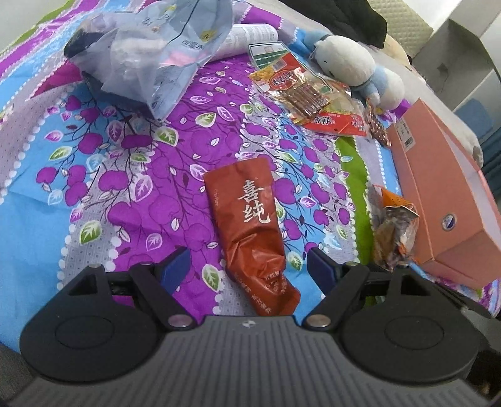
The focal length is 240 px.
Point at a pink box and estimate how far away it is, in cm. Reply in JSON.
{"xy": [444, 209], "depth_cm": 24.3}
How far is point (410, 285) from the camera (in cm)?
7.2
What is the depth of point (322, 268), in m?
0.118
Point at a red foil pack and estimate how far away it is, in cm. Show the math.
Position in the image: (239, 188)
Edges: (223, 248), (280, 234)
Size in the image = √((280 − 223)² + (248 − 234)²) = 59 px
True size ≈ 4.5 cm
Distance = focal length × true size / size in the image = 240 × 4.5 / 59 = 18.3 cm
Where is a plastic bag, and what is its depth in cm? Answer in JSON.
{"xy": [145, 57], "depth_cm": 11.8}
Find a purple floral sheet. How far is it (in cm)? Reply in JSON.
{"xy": [105, 184], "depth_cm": 15.3}
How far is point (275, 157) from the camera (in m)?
0.243
